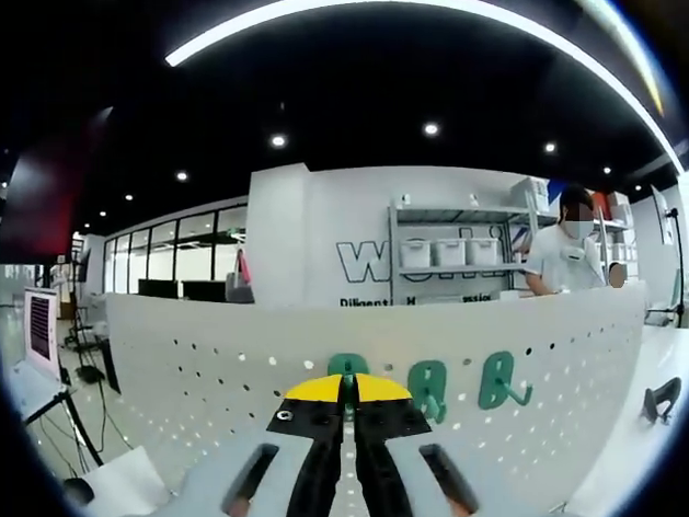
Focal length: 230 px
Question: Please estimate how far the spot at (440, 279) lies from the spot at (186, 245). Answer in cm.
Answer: 409.0 cm

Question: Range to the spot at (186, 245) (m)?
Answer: 3.499 m

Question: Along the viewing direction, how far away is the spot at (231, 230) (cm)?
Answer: 334.9 cm

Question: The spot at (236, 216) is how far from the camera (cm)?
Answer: 336.2 cm

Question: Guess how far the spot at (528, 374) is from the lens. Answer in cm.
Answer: 11.2 cm

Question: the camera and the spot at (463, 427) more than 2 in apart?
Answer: yes

